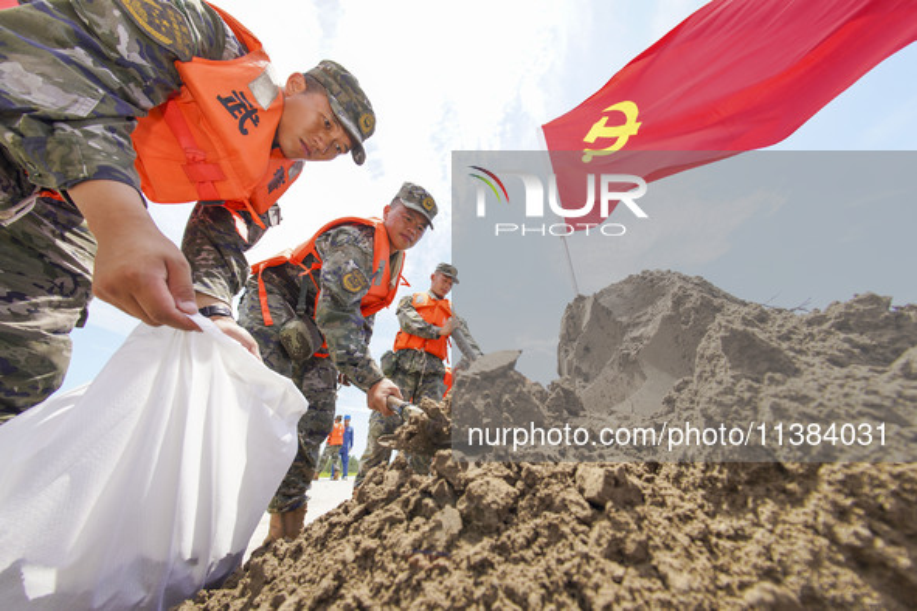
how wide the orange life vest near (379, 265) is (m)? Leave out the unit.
0.37
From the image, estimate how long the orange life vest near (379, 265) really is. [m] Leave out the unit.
0.56
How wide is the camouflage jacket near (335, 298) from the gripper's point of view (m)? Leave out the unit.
0.50
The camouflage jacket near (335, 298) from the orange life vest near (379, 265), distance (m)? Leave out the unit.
0.27
